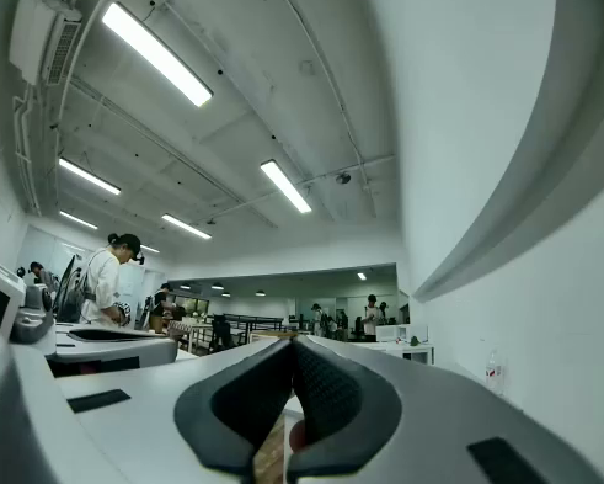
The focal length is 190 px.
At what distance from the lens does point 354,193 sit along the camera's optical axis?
10.122 ft

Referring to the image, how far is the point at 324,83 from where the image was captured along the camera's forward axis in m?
1.537

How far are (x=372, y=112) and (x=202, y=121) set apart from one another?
2.049 m

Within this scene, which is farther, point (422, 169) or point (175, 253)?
point (175, 253)

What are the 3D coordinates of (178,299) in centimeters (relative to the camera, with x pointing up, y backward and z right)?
(-184.7, -515.5, -393.5)

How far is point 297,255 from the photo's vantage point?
4096 mm

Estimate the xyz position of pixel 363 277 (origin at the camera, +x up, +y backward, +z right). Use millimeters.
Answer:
(-1047, -5296, 1814)

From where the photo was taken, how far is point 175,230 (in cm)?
539.6

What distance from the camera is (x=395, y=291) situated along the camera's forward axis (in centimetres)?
507.0

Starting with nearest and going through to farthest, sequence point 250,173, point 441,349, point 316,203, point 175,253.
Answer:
point 441,349
point 250,173
point 316,203
point 175,253

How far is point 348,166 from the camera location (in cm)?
234.1

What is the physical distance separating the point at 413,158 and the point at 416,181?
8.16 inches

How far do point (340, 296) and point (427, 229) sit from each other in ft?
14.157

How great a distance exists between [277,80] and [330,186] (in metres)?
1.743

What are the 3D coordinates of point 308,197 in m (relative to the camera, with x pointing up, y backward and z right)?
(0.819, -3.388, 0.115)

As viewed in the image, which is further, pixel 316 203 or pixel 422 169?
pixel 316 203

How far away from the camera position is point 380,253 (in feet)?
10.918

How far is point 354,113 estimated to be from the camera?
5.716 ft

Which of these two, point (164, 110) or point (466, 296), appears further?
point (164, 110)

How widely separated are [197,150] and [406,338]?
4130 mm

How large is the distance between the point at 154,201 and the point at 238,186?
8.556 feet

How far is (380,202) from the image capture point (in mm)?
3085

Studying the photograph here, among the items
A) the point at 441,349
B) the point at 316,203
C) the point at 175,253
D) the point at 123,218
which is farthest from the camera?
the point at 175,253
